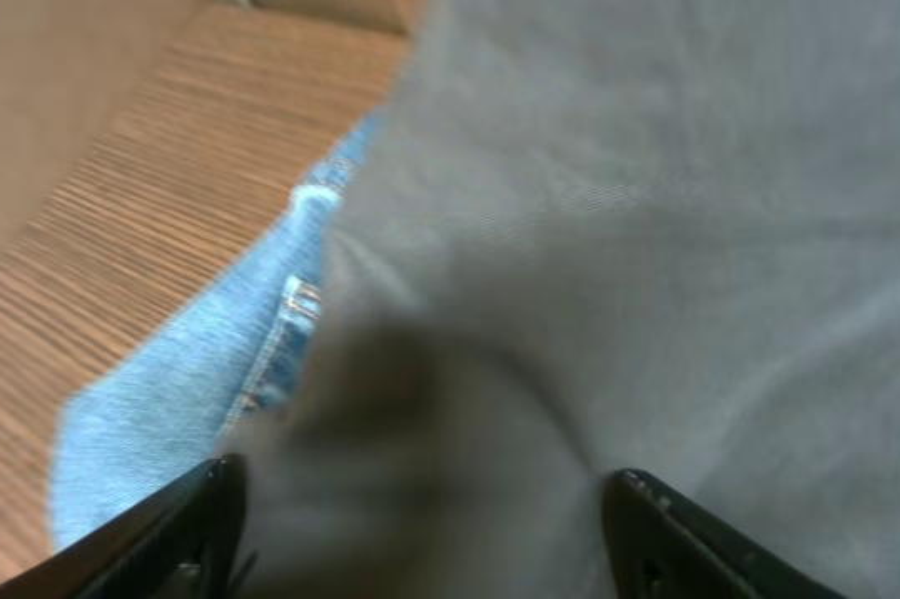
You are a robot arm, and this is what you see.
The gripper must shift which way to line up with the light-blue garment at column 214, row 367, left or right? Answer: It's left for the light-blue garment at column 214, row 367.
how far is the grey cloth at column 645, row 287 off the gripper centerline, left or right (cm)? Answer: Probably 6.1cm to the right.
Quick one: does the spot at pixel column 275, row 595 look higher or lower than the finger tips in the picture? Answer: In the picture, the spot at pixel column 275, row 595 appears lower than the finger tips.
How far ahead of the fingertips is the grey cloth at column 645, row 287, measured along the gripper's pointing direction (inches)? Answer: 2.7in from the fingertips.
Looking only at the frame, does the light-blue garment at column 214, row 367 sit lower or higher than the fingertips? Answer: In the frame, the light-blue garment at column 214, row 367 appears higher than the fingertips.
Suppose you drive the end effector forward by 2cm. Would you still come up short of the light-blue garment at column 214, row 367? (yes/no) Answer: yes
